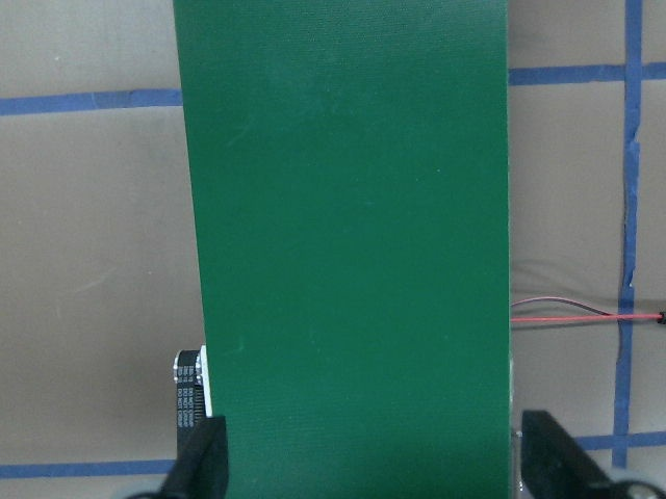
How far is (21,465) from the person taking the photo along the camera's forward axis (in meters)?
0.32

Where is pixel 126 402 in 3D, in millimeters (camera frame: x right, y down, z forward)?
(-137, 101, 318)

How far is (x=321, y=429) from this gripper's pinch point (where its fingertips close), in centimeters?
9.2

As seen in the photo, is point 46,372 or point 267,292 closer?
point 267,292

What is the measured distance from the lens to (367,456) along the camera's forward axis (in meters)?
0.25

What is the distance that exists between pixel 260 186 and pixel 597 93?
0.695ft

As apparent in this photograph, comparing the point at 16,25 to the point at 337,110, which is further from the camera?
the point at 16,25

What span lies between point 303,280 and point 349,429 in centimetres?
8.0

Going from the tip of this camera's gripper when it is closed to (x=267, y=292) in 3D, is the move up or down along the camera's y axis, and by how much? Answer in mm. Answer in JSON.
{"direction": "up", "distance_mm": 37}

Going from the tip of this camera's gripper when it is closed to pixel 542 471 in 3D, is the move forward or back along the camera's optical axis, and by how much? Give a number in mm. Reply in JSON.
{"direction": "back", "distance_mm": 31}

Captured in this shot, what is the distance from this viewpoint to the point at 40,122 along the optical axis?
11.49 inches

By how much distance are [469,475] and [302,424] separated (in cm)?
9.0

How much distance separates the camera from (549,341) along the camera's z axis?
31.1 cm

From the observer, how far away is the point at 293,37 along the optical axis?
0.21m

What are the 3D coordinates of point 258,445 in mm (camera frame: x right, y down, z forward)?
(-39, 99, 244)

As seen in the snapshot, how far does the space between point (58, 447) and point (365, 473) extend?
0.21 m

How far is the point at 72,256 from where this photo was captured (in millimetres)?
304

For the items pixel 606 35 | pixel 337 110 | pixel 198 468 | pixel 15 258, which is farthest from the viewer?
pixel 15 258

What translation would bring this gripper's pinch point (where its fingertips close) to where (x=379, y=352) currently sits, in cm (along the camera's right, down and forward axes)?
(1.0, -0.7, 7.7)

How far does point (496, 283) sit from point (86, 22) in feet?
0.90

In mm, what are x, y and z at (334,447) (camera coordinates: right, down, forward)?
(0, 100, 245)

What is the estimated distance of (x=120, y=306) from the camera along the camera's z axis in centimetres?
30.8

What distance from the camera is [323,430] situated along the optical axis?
0.24 m

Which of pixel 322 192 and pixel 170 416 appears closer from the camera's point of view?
pixel 322 192

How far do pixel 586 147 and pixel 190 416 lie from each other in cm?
27.7

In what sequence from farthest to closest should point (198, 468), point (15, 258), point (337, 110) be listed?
point (15, 258), point (337, 110), point (198, 468)

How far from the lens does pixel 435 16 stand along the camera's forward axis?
21.4 cm
